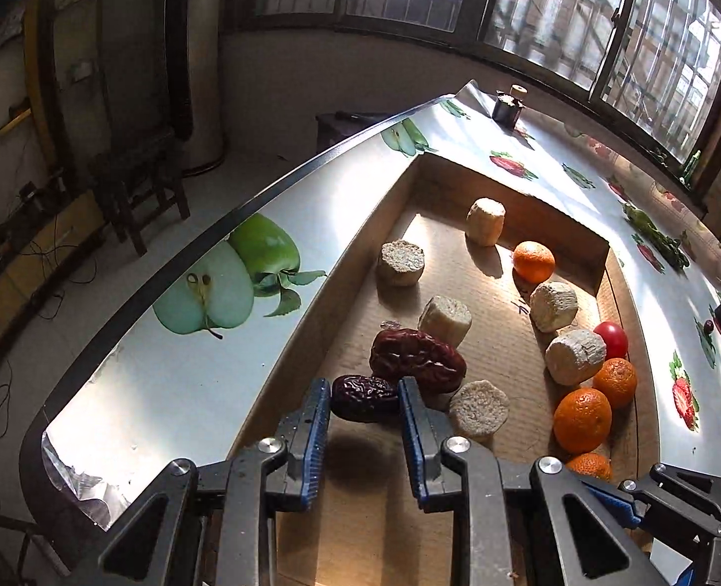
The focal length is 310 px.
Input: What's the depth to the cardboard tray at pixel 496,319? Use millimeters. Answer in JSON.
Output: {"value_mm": 176}
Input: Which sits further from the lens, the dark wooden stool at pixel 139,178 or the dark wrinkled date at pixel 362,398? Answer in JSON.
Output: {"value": "dark wooden stool"}
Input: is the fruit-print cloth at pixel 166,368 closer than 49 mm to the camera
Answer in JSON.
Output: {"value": false}
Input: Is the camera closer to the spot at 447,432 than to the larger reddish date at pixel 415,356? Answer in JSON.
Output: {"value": true}
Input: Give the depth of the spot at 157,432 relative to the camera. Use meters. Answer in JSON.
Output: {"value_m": 0.10}
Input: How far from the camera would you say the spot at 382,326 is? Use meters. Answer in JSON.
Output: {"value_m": 0.16}
